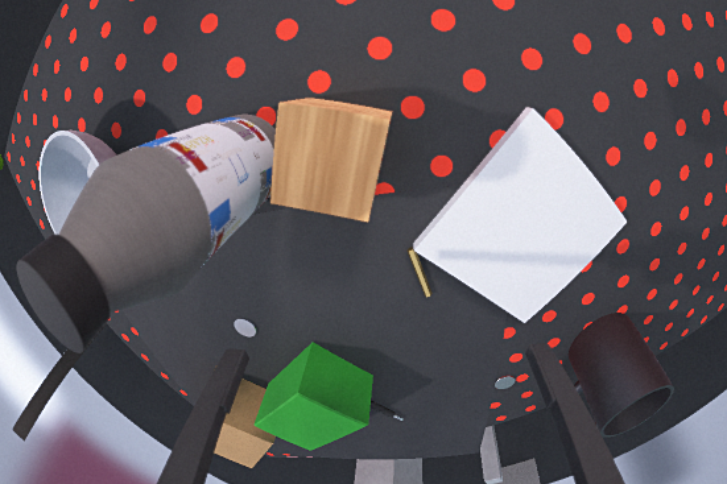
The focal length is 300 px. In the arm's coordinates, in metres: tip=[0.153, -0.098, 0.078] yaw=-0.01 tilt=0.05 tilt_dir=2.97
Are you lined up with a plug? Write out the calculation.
Plug: at (384, 410)
Where the gripper would land: (393, 242)
Gap right in the image ≈ -0.008 m
Gap up in the image ≈ -0.180 m
Image right, in the arm's axes = (cos(yaw), sin(yaw)) = (cos(-0.01), sin(-0.01)) = (1.000, -0.010)
Image up, in the arm's axes = (-sin(yaw), cos(yaw)) = (0.010, 1.000)
Move = gap right × image right + gap up × image up = -0.008 × (1.000, -0.010) + (-0.180) × (0.010, 1.000) = (-0.010, -0.180) m
New position = tip + move = (0.153, -0.098) + (-0.010, -0.180) = (0.143, -0.278) m
Length of the move = √((-0.010)² + (-0.180)²) = 0.180 m
Lined up (within 0.02 m)? 0.180 ≥ 0.02, so no
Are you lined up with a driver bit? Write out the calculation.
Driver bit: at (420, 272)
Where the gripper would land: (393, 242)
Gap right in the image ≈ 0.016 m
Gap up in the image ≈ -0.018 m
Image right, in the arm's axes = (cos(yaw), sin(yaw)) = (cos(-0.01), sin(-0.01)) = (1.000, -0.010)
Image up, in the arm's axes = (-sin(yaw), cos(yaw)) = (0.010, 1.000)
Move = gap right × image right + gap up × image up = 0.016 × (1.000, -0.010) + (-0.018) × (0.010, 1.000) = (0.016, -0.018) m
New position = tip + move = (0.153, -0.098) + (0.016, -0.018) = (0.169, -0.116) m
Length of the move = √(0.016² + (-0.018)²) = 0.024 m
Lined up (within 0.02 m)? 0.024 ≥ 0.02, so no
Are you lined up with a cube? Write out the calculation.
Cube: at (327, 156)
Where the gripper would land: (393, 242)
Gap right in the image ≈ -0.024 m
Gap up in the image ≈ 0.062 m
Image right, in the arm's axes = (cos(yaw), sin(yaw)) = (cos(-0.01), sin(-0.01)) = (1.000, -0.010)
Image up, in the arm's axes = (-sin(yaw), cos(yaw)) = (0.010, 1.000)
Move = gap right × image right + gap up × image up = -0.024 × (1.000, -0.010) + 0.062 × (0.010, 1.000) = (-0.023, 0.062) m
New position = tip + move = (0.153, -0.098) + (-0.023, 0.062) = (0.130, -0.036) m
Length of the move = √((-0.023)² + 0.062²) = 0.066 m
Lined up (within 0.02 m)? 0.066 ≥ 0.02, so no
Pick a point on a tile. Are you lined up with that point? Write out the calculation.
Tile: at (523, 220)
Where the gripper would land: (393, 242)
Gap right in the image ≈ 0.074 m
Gap up in the image ≈ 0.020 m
Image right, in the arm's axes = (cos(yaw), sin(yaw)) = (cos(-0.01), sin(-0.01)) = (1.000, -0.010)
Image up, in the arm's axes = (-sin(yaw), cos(yaw)) = (0.010, 1.000)
Move = gap right × image right + gap up × image up = 0.074 × (1.000, -0.010) + 0.020 × (0.010, 1.000) = (0.074, 0.019) m
New position = tip + move = (0.153, -0.098) + (0.074, 0.019) = (0.227, -0.079) m
Length of the move = √(0.074² + 0.019²) = 0.076 m
Lined up (within 0.02 m)? 0.076 ≥ 0.02, so no
